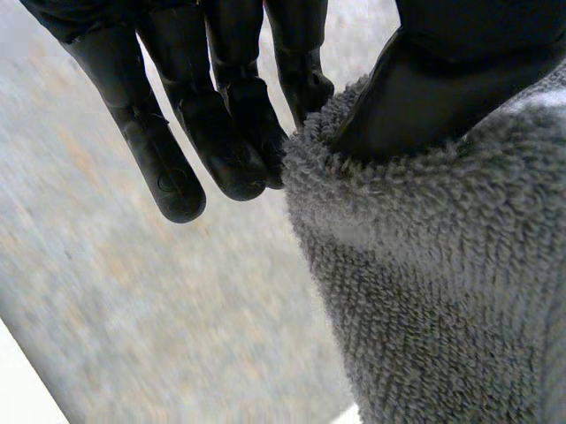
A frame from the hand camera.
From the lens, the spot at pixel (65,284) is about 53.7 cm away.
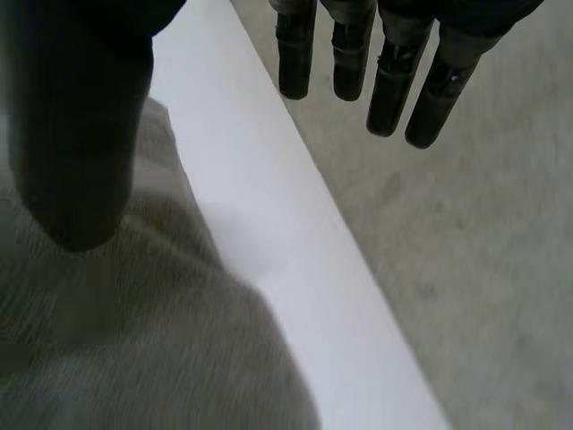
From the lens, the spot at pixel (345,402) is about 37.8 cm away.
